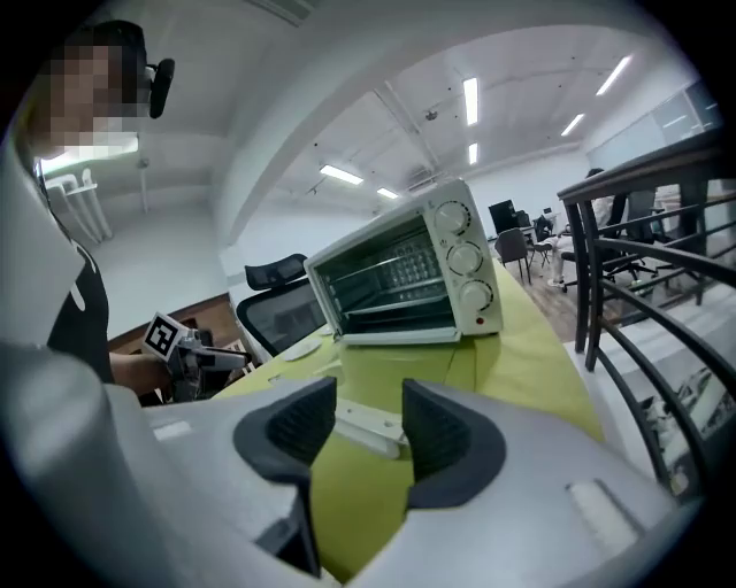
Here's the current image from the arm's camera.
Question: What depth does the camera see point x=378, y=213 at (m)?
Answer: 5.91 m

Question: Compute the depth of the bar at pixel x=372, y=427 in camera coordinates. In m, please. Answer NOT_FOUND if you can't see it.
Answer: 0.14 m

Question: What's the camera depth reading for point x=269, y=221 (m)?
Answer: 3.02 m

